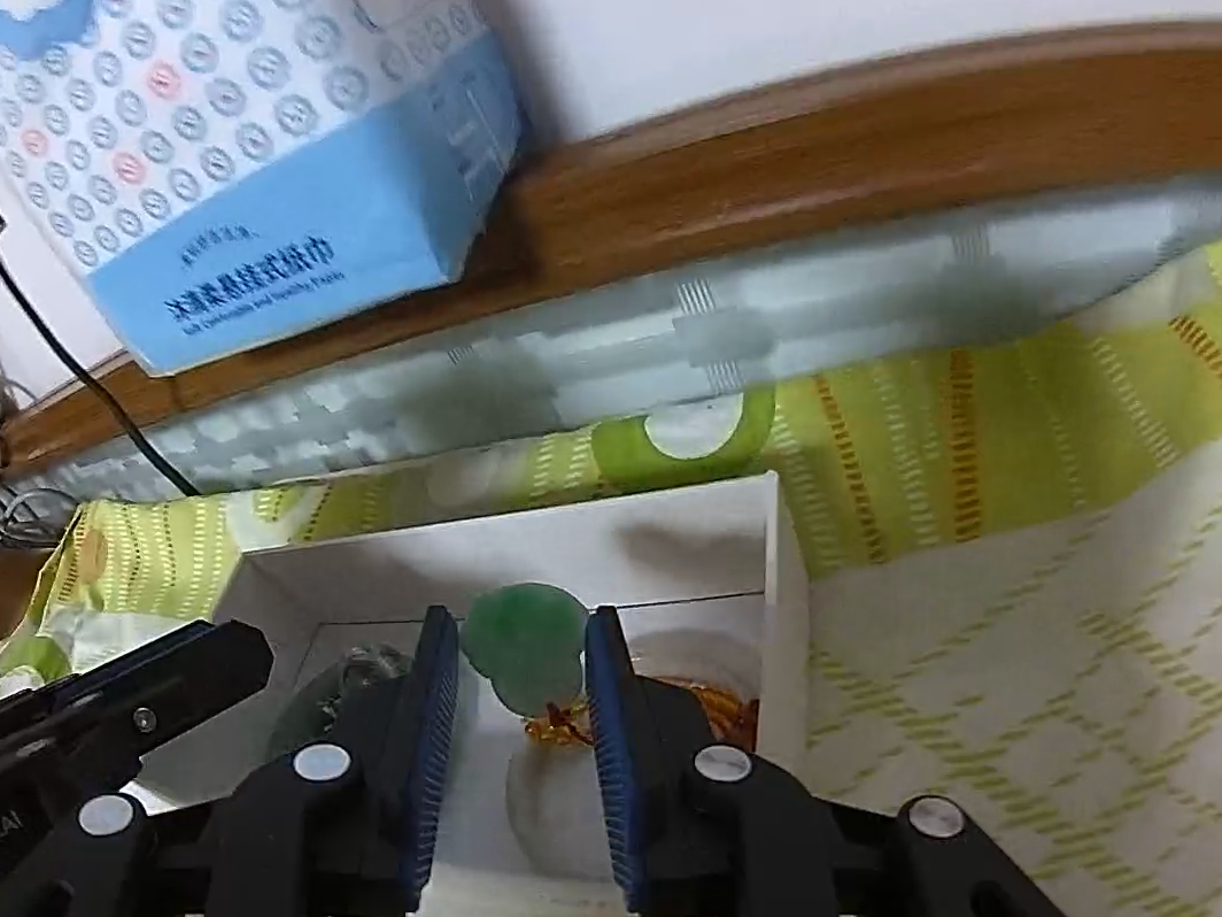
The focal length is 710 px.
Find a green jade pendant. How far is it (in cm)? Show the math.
Position in the image: (532, 638)
Endpoints: (517, 715), (528, 582)
Apparent size = sqrt((528 - 517)**2 + (715 - 582)**2) = 133 px
Physical size ~ 2.5 cm
Distance = focal length * physical size / apparent size = 710 * 2.5 / 133 = 13.3 cm
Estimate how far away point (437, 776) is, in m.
0.084
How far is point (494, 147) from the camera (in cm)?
19.2
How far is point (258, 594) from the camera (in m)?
0.238
